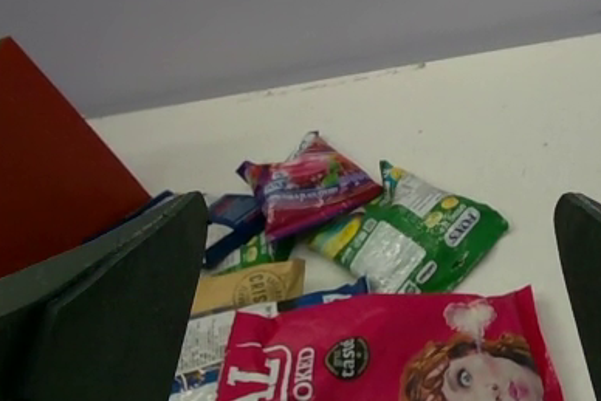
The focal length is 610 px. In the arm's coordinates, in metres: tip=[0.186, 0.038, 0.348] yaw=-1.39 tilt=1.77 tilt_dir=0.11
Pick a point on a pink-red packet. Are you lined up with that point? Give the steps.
Pink-red packet: pixel (367, 395)
Going straight down, the gripper lands: below the picture
Error right in the picture ≈ -0.100 m
Error up in the picture ≈ 0.102 m
Picture right, in the arm's axes = (cos(yaw), sin(yaw)) = (cos(-1.39), sin(-1.39)) = (0.180, -0.984)
Picture up, in the arm's axes = (-sin(yaw), cos(yaw)) = (0.984, 0.180)
Move = error right · picture right + error up · picture up = -0.100 · (0.180, -0.984) + 0.102 · (0.984, 0.180) = (0.082, 0.117) m
New position = tip + move = (0.186, 0.038) + (0.082, 0.117) = (0.268, 0.155) m
Distance to move = √(0.082² + 0.117²) = 0.143 m
Lined up (within 0.02 m)? 0.143 ≥ 0.02, so no
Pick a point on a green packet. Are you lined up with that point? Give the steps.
Green packet: pixel (415, 240)
Going straight down, the gripper lands: below the picture
Error right in the picture ≈ -0.075 m
Error up in the picture ≈ 0.266 m
Picture right, in the arm's axes = (cos(yaw), sin(yaw)) = (cos(-1.39), sin(-1.39)) = (0.180, -0.984)
Picture up, in the arm's axes = (-sin(yaw), cos(yaw)) = (0.984, 0.180)
Move = error right · picture right + error up · picture up = -0.075 · (0.180, -0.984) + 0.266 · (0.984, 0.180) = (0.248, 0.122) m
New position = tip + move = (0.186, 0.038) + (0.248, 0.122) = (0.434, 0.160) m
Distance to move = √(0.248² + 0.122²) = 0.276 m
Lined up (within 0.02 m)? 0.276 ≥ 0.02, so no
